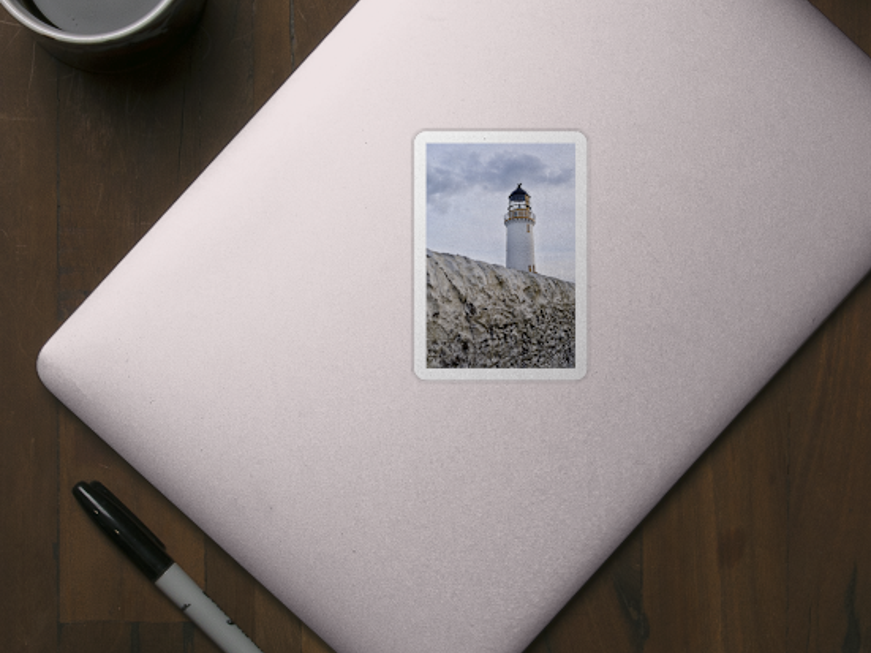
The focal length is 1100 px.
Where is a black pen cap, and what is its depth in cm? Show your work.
Pixel: (124, 528)
Edges: (78, 483), (165, 571)
Size in the image = sqrt((165 - 78)^2 + (571 - 483)^2) = 124 px
Physical size: about 5.0 cm
Distance from the camera = focal length * physical size / size in the image = 1100 * 5.0 / 124 = 44.4 cm
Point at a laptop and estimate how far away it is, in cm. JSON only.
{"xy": [500, 260], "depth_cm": 41.8}
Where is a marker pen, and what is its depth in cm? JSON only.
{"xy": [190, 596], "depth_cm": 44.0}
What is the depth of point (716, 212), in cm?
42.5
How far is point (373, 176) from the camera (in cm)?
42.1
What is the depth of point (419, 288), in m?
0.420
